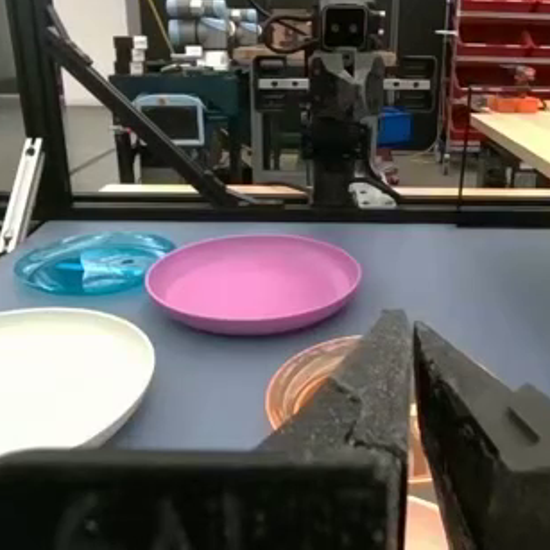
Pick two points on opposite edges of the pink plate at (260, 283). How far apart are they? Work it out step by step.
Actual span: about 18.6 cm
Edge pixels: (146, 284), (357, 284)
Apparent span = 357 - 146 = 211 px
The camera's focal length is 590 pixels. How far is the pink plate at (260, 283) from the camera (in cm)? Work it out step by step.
Depth = focal length * actual span / apparent span = 590 * 18.6 / 211 = 52.0 cm
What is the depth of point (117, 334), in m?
0.423
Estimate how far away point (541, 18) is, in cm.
408.8
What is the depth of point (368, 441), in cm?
6.0
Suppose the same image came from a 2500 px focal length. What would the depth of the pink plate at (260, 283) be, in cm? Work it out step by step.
Depth = focal length * actual span / apparent span = 2500 * 18.6 / 211 = 220.4 cm
